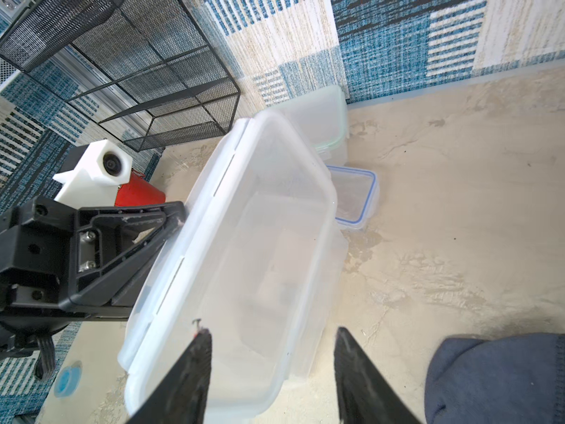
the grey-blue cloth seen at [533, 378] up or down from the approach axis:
down
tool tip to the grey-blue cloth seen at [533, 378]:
11.4 inches
